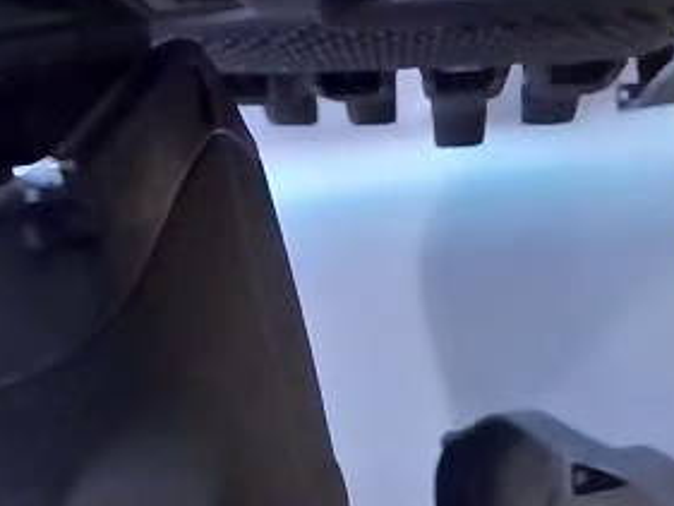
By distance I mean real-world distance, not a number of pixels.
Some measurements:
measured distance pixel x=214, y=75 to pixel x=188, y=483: 4 cm
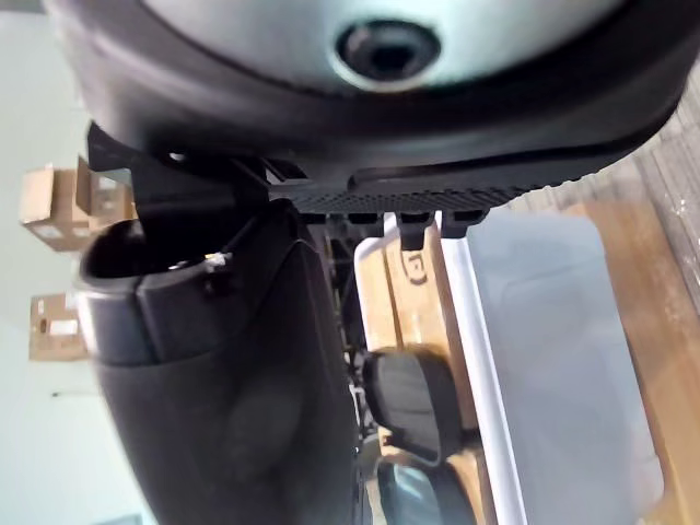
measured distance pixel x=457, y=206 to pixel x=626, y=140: 4 cm
